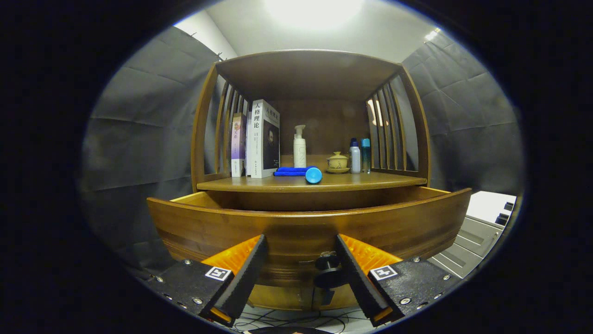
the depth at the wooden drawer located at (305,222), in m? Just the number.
0.141
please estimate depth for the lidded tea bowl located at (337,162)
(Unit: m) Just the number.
0.510
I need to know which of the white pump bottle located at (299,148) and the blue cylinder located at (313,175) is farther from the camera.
white pump bottle
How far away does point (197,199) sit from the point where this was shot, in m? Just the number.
0.252
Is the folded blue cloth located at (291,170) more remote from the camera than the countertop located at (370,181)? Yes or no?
Yes.
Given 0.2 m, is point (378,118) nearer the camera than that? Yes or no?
No.
